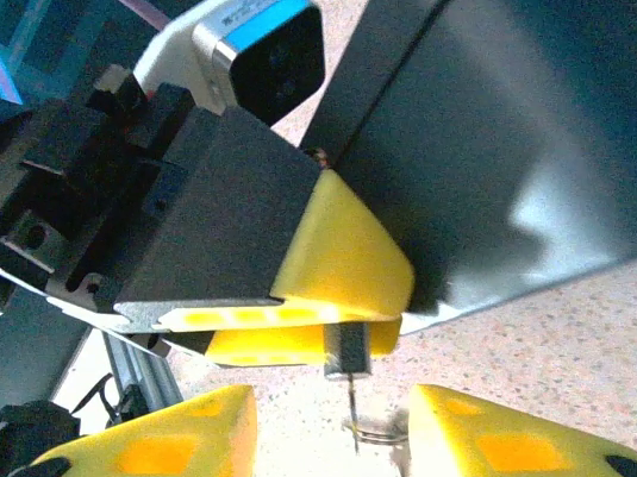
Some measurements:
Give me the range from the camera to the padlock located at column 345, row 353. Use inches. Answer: About 4.9 inches.
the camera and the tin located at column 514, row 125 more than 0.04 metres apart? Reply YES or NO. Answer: YES.
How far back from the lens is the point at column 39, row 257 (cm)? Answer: About 11.2 centimetres.
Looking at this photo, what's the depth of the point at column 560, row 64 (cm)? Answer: About 8.2 centimetres.
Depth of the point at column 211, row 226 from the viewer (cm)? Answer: About 11.1 centimetres.
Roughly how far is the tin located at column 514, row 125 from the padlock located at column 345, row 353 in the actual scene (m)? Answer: About 0.071 metres.
